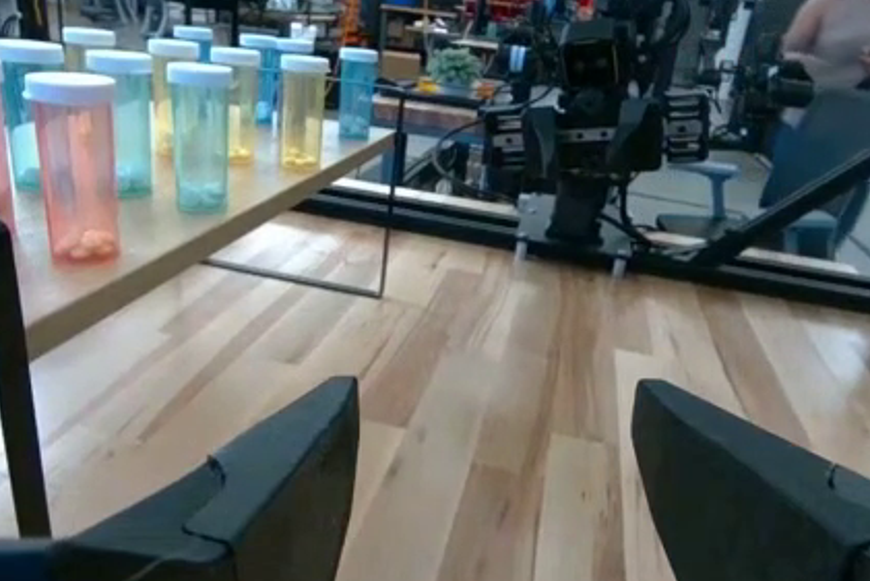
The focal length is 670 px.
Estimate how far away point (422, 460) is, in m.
0.384
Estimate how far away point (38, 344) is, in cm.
19.1
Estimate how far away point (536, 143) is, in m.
0.545
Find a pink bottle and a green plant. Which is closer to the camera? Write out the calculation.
Pink bottle: pixel (69, 96), depth: about 20.5 cm
Green plant: pixel (455, 69), depth: about 191.9 cm
Depths: 20.5 < 191.9
Closer to the camera: pink bottle
